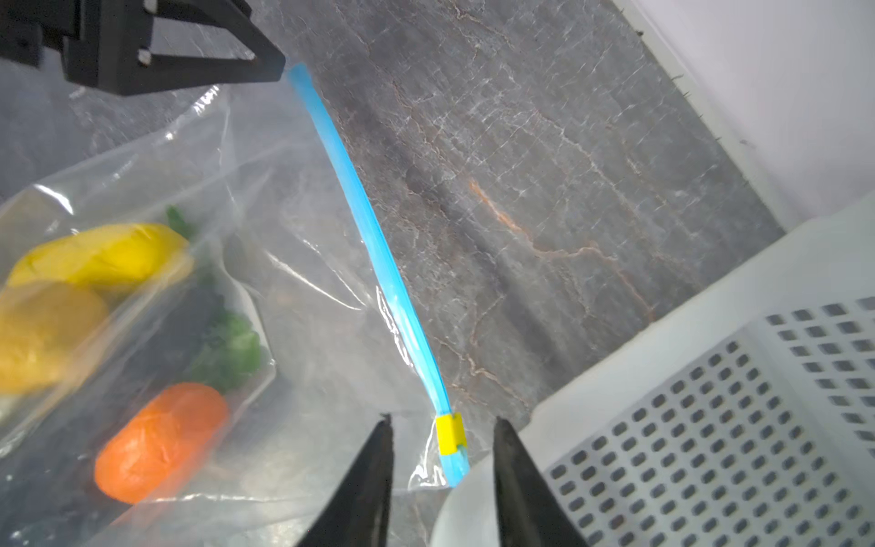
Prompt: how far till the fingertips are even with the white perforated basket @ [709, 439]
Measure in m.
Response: 0.066 metres

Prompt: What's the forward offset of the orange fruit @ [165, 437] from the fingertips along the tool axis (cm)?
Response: 4.7 centimetres

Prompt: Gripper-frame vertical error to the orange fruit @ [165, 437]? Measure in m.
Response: down 0.065 metres

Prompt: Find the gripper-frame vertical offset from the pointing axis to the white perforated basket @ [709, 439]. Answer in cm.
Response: down 9.8 centimetres

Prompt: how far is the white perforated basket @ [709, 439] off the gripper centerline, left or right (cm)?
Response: right 17.5 centimetres

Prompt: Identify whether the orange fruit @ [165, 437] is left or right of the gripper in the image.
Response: left

